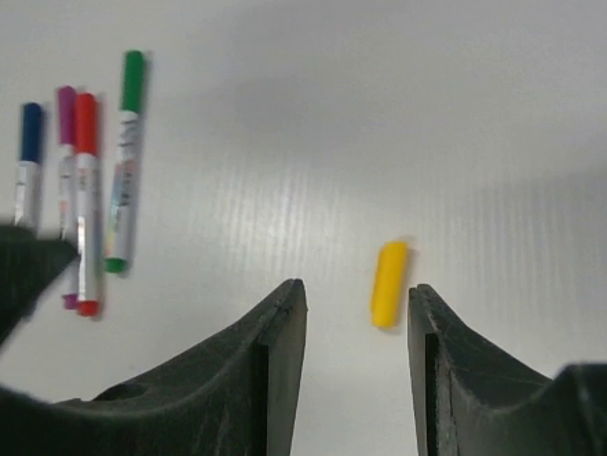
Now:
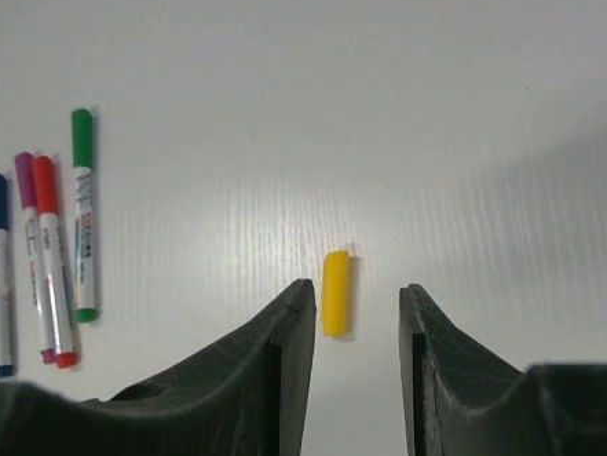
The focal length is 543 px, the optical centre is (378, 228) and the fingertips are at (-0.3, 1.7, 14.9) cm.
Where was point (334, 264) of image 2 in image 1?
[392, 253]
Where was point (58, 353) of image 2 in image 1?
[81, 300]
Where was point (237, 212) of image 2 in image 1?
[291, 185]
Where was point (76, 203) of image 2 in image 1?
[118, 147]
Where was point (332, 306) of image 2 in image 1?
[385, 297]
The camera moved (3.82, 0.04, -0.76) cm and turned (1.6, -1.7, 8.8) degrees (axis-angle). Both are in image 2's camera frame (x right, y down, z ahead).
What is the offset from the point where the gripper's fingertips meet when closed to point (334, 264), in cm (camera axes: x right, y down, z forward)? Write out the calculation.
Match in image 1: (392, 253)
Lens distortion: small
Corrected for the turn = (392, 253) rotated by (-1.6, 1.7, -8.8) degrees = (413, 265)
Shift in x = 413 - 334 = 79 px
Pixels from centre = 413 - 378 = 35 px
Depth = (focal length * move right - pixels from centre * move ahead) / shift = (543 * 3.82 - 35 * (-0.76)) / 79 = (2074.26 - (-26.6)) / 79 = 2100.86 / 79 = 26.6 cm
Right of the camera = (x - centre x) * depth / focal length = (334 - 378) * 26.6 / 543 = -2.2 cm
Down from the camera = (y - centre y) * depth / focal length = (264 - 228) * 26.6 / 543 = 1.8 cm
Offset = (right, down, depth) - fingertips = (-2.2, 1.8, 26.6) - (-0.3, 1.7, 14.9) = (-1.9, 0.1, 11.7) cm
Between the fingers? no
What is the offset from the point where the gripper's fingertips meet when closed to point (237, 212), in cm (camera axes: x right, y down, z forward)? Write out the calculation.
Match in image 1: (291, 185)
Lens distortion: small
Corrected for the turn = (291, 185) rotated by (-1.6, 1.7, -8.8) degrees = (303, 213)
Shift in x = 303 - 237 = 66 px
Pixels from centre = 303 - 378 = -75 px
Depth = (focal length * move right - pixels from centre * move ahead) / shift = (543 * 3.82 - (-75) * (-0.76)) / 66 = (2074.26 - 57) / 66 = 2017.26 / 66 = 30.6 cm
Right of the camera = (x - centre x) * depth / focal length = (237 - 378) * 30.6 / 543 = -7.9 cm
Down from the camera = (y - centre y) * depth / focal length = (212 - 228) * 30.6 / 543 = -0.9 cm
Offset = (right, down, depth) - fingertips = (-7.9, -0.9, 30.6) - (-0.3, 1.7, 14.9) = (-7.6, -2.6, 15.7) cm
Between the fingers? no
